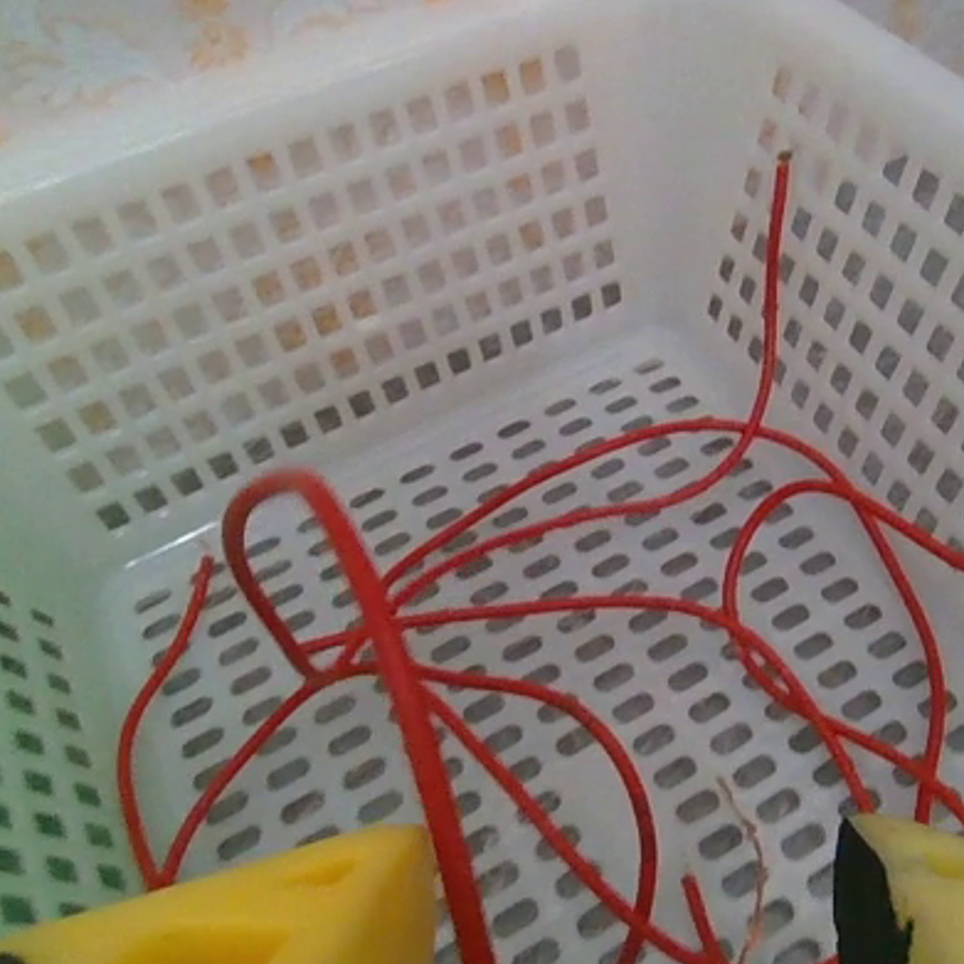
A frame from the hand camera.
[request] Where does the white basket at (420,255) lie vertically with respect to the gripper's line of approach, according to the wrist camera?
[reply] 20 mm up
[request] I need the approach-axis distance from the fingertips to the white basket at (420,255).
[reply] 198 mm
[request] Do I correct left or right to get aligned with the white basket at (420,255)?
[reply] left
